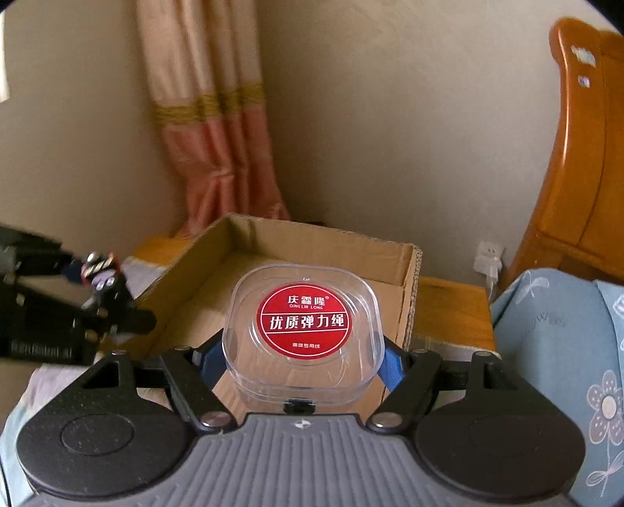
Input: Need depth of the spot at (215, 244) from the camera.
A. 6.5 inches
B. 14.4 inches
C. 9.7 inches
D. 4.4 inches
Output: B. 14.4 inches
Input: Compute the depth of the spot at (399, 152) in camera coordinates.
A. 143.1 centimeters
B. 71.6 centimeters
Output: B. 71.6 centimeters
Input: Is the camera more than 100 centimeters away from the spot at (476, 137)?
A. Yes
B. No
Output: B. No
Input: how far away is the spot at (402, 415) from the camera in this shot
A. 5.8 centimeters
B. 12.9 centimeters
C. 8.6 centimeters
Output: A. 5.8 centimeters
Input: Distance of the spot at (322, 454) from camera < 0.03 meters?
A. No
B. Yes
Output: A. No
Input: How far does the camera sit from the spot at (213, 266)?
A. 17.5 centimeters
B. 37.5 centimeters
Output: B. 37.5 centimeters
